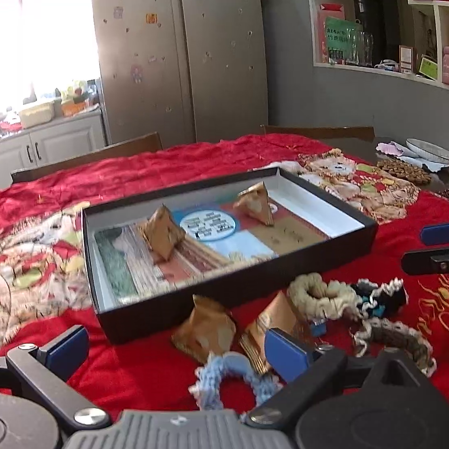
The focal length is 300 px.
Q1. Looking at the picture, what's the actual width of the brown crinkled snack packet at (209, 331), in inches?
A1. 1.6 inches

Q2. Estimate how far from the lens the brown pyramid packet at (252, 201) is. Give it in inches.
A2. 14.9 inches

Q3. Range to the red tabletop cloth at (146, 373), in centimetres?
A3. 22.5 centimetres

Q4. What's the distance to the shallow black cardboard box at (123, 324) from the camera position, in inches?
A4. 9.5 inches

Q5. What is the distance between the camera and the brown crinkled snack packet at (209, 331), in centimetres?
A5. 22.3 centimetres

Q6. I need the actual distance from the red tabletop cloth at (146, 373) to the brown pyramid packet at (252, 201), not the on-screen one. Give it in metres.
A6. 0.254 metres

